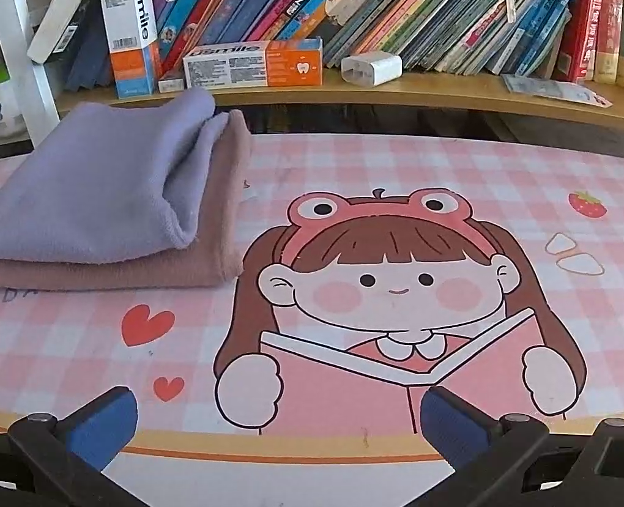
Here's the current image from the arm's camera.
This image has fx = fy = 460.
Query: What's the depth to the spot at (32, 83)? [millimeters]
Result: It's roughly 414 millimeters from the lens.
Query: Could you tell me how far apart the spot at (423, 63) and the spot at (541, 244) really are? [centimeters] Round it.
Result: About 27 centimeters, straight-line.
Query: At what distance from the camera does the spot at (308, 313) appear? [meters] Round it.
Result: 0.26 meters.
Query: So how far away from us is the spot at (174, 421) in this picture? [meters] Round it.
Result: Its depth is about 0.20 meters.
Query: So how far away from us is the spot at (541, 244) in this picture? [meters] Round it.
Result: It's about 0.30 meters away.
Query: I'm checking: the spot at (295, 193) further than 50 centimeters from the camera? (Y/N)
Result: N.
